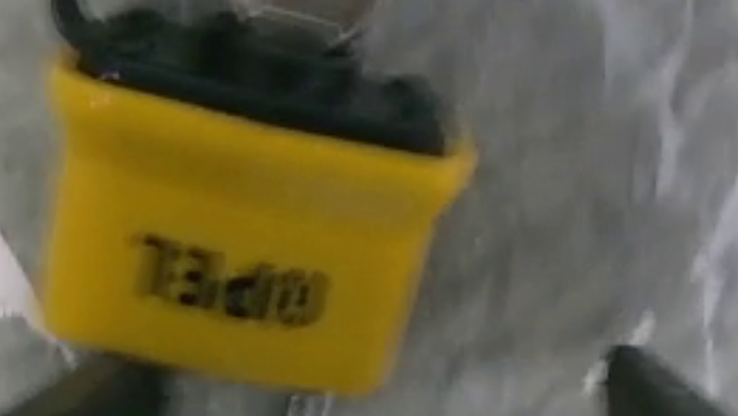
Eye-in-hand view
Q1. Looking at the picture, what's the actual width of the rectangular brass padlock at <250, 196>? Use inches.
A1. 1.7 inches

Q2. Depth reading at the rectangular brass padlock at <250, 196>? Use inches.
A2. I'd say 4.9 inches.

